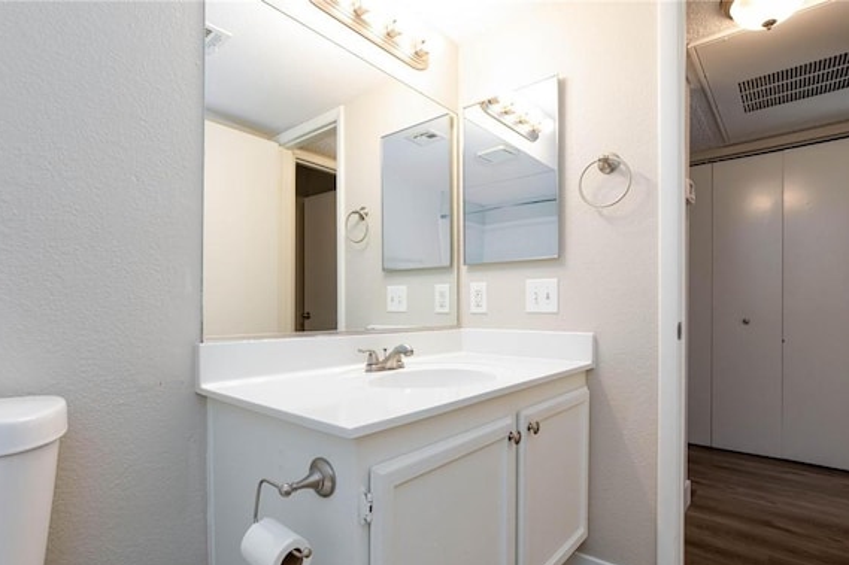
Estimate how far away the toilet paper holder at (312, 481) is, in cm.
79.0
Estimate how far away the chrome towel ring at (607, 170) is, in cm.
148.3
